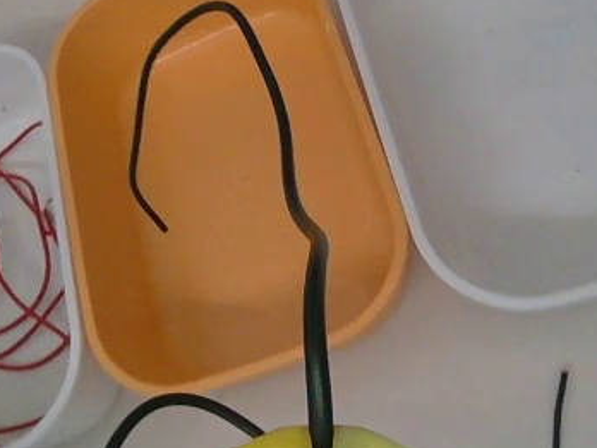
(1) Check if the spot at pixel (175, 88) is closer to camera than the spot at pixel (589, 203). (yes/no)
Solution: no
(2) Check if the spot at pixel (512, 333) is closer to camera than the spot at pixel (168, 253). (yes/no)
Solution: yes
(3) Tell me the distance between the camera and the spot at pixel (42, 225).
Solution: 42.7 cm
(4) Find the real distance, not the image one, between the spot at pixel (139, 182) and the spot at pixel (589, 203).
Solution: 25.9 cm
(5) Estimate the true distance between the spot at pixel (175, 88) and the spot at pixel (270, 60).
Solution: 6.4 cm
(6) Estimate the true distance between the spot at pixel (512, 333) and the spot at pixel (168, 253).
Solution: 19.7 cm
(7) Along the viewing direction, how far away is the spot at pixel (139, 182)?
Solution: 42.0 cm
